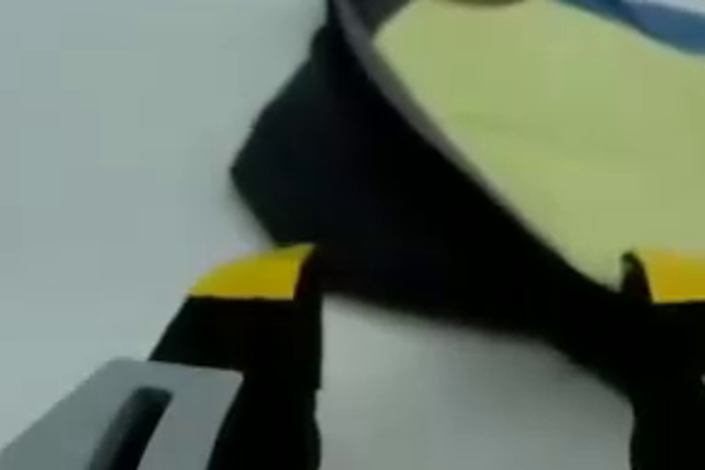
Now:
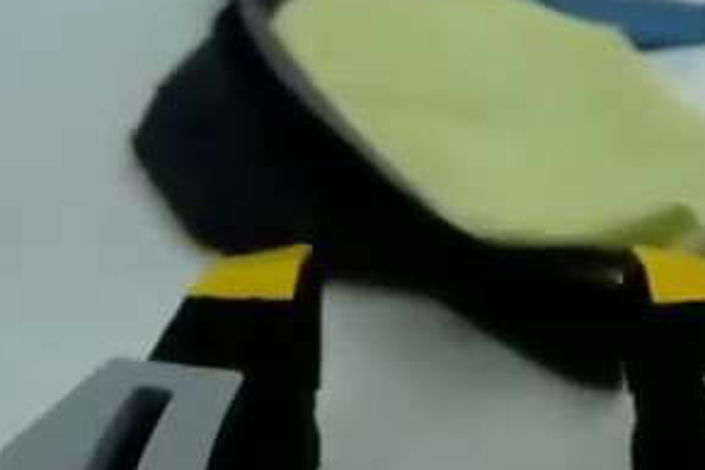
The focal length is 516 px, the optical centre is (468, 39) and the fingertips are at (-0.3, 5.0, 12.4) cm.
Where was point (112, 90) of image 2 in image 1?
[211, 106]
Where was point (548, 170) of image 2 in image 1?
[655, 208]
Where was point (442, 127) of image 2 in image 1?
[545, 155]
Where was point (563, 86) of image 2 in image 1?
[663, 118]
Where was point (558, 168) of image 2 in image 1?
[664, 206]
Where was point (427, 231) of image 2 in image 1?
[535, 265]
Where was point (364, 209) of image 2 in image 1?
[471, 240]
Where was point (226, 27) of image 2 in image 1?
[328, 45]
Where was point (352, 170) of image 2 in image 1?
[463, 199]
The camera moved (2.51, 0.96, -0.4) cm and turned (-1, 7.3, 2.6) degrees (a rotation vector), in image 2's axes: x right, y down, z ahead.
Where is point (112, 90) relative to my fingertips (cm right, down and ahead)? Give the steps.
In image 1: (211, 106)
Lens distortion: large, but it mostly cancels out here
Without the rotation = (211, 106) rotated by (1, -7.3, -2.6) degrees = (127, 116)
Shift in y = 116 - 90 = 26 px
Pixels from centre = 116 - 39 = 77 px
Depth = (focal length * move down - pixels from centre * move ahead) / shift = (516 * 0.96 - 77 * (-0.4)) / 26 = (495.36 - (-30.8)) / 26 = 526.16 / 26 = 20.2 cm
Right of the camera: about -17.0 cm
Down from the camera: about 2.5 cm
From the fingertips = (right, down, depth) - fingertips = (-17.0, 2.5, 20.2) - (-0.3, 5.0, 12.4) = (-16.7, -2.5, 7.8) cm
If I closed now, would that point be between the fingertips? no
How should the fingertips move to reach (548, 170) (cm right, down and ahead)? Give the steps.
In image 1: (655, 208)
Lens distortion: too large to triangulate
Depth by eye: about 25.0 cm
Right of the camera: about 4.0 cm
Down from the camera: about 6.6 cm
From the fingertips = (right, down, depth) - fingertips = (4.0, 6.6, 25.0) - (-0.3, 5.0, 12.4) = (4.3, 1.6, 12.6) cm
If I closed now, would that point be between the fingertips? no
